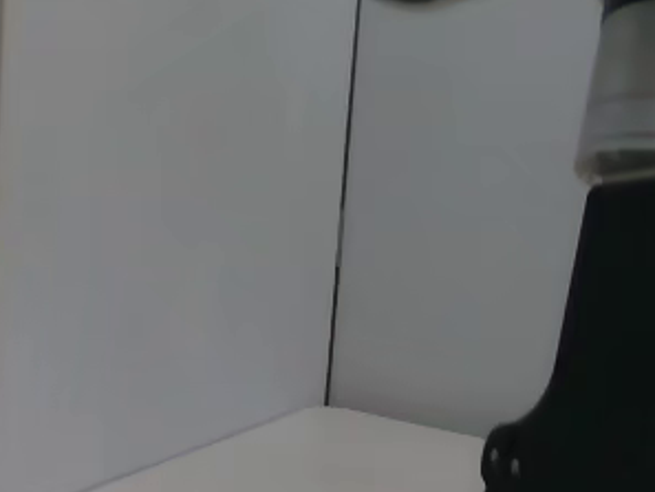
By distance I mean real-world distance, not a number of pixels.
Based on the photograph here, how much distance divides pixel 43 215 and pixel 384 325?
14.37 inches

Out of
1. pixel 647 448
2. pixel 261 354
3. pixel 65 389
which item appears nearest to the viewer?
pixel 647 448

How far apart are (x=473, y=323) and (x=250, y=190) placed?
0.20 m

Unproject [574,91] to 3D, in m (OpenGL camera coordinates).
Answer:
(0.165, 0.104, -0.911)

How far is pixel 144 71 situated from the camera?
73.1 centimetres

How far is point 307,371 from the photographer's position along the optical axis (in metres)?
0.96

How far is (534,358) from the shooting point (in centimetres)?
94.0

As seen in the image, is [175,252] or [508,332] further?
[508,332]

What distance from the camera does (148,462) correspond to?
798mm

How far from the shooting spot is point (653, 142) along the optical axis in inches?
14.83

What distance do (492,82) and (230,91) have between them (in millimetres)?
207

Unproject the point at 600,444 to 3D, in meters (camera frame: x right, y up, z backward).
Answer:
(0.076, -0.056, -0.382)

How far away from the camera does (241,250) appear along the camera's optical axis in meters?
0.85

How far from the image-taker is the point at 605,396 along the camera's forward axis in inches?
15.08

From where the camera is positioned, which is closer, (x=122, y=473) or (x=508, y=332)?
(x=122, y=473)

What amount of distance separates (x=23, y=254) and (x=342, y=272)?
0.36m

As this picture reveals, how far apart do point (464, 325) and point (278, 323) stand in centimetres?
13.5

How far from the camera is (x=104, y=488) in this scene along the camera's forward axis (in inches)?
29.84

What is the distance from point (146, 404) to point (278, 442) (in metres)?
0.13

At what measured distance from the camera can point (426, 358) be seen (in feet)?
3.17

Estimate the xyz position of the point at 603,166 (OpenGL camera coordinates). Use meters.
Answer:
(0.079, 0.023, -0.392)

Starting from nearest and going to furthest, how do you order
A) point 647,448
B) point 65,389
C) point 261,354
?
point 647,448
point 65,389
point 261,354

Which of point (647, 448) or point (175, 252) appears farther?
point (175, 252)
